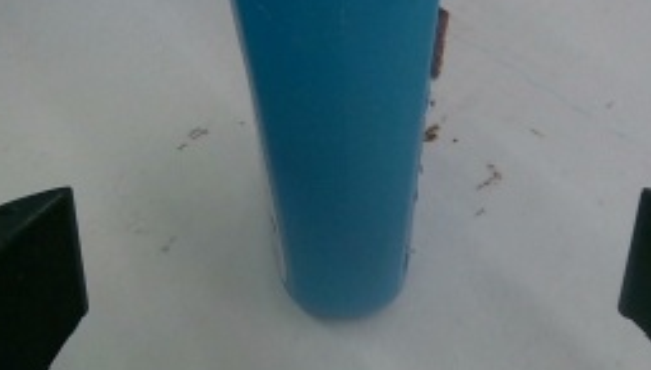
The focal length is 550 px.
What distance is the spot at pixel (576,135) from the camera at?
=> I'd say 23.9 centimeters.
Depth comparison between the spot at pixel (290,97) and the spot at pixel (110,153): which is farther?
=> That would be the spot at pixel (110,153).
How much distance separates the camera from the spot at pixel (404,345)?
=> The camera is 18.5 centimeters from the spot at pixel (404,345).
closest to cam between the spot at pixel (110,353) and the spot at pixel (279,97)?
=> It's the spot at pixel (279,97).
